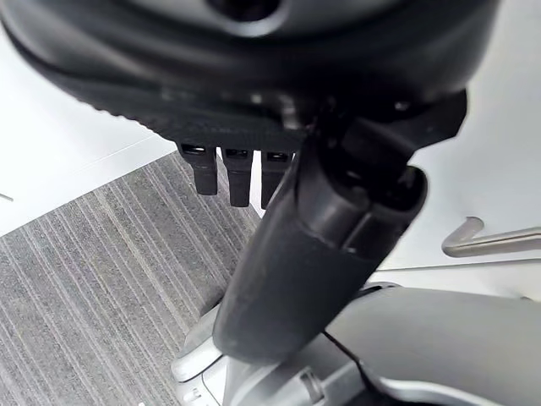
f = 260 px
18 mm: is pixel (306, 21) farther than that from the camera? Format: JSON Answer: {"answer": true}
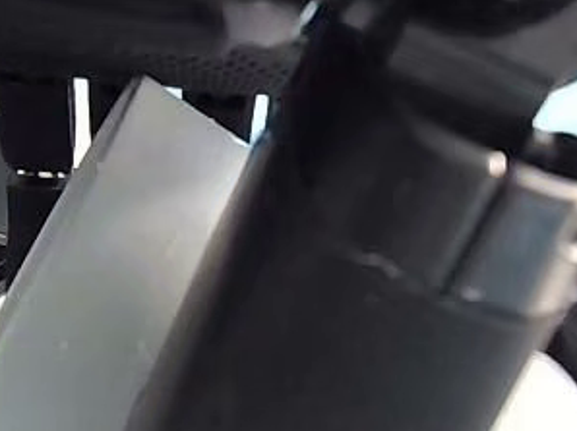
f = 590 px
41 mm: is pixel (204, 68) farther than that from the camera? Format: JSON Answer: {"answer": true}
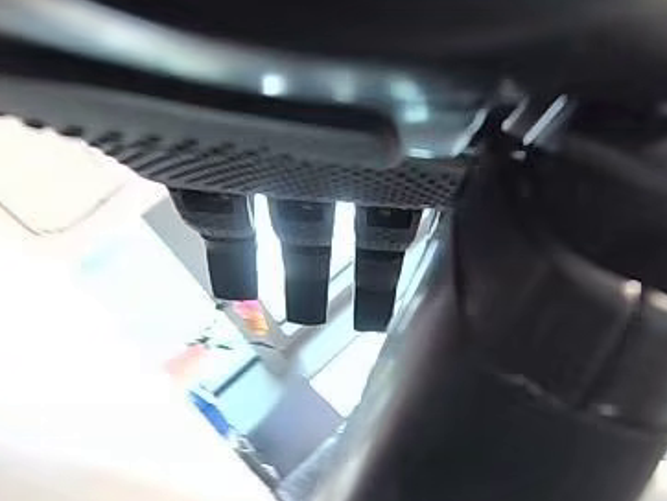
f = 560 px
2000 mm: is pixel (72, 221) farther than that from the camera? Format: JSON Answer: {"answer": false}
